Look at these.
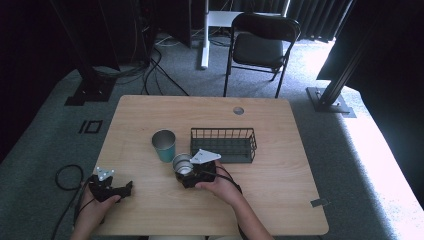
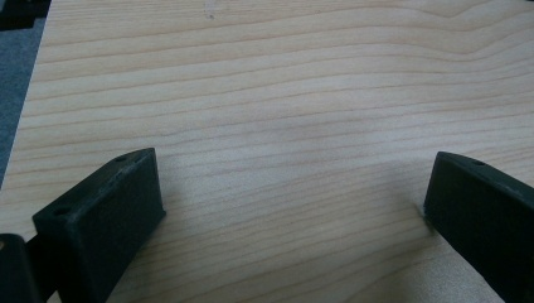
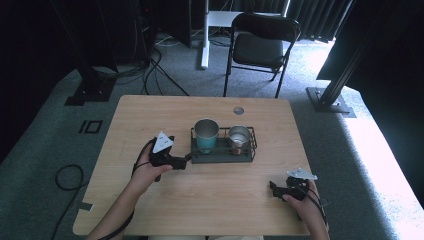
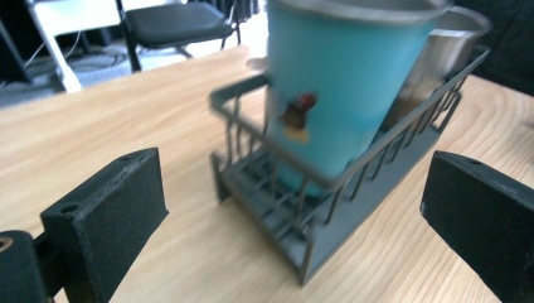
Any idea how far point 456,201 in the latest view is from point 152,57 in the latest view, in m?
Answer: 1.937
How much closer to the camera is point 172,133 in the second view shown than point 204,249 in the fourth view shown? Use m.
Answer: 0.089
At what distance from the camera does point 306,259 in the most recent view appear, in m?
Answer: 0.158
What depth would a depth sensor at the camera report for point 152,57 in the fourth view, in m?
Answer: 1.739
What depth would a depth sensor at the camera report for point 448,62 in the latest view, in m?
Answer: 0.192
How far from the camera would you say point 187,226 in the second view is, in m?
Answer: 0.094
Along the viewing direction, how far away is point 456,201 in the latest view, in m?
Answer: 0.079
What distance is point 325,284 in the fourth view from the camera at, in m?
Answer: 0.183
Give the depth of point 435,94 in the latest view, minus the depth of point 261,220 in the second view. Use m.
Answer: 0.093
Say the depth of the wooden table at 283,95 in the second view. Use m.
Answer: 0.117
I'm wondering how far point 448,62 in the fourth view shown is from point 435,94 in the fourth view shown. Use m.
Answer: 0.027
